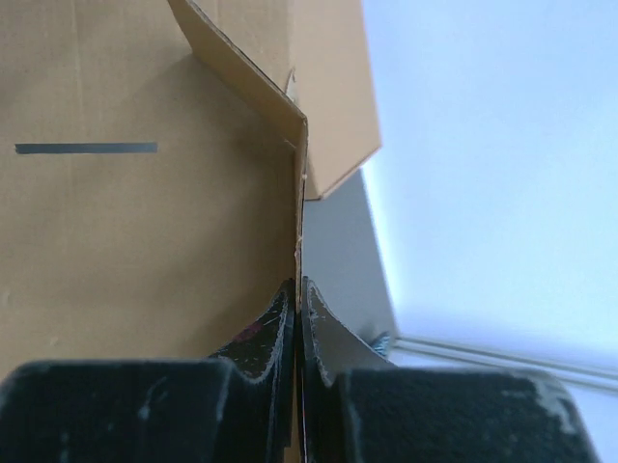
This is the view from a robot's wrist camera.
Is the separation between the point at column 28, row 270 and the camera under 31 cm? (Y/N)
Y
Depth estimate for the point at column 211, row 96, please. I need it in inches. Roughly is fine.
I'd estimate 6 in.
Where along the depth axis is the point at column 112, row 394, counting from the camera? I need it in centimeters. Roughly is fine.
Around 3 cm.
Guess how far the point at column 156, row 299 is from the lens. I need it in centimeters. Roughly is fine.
The point at column 156, row 299 sits about 17 cm away.
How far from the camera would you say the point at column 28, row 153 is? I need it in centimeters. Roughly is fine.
It's roughly 16 cm from the lens.
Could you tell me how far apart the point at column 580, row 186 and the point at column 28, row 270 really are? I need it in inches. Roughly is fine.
Close to 24 in.
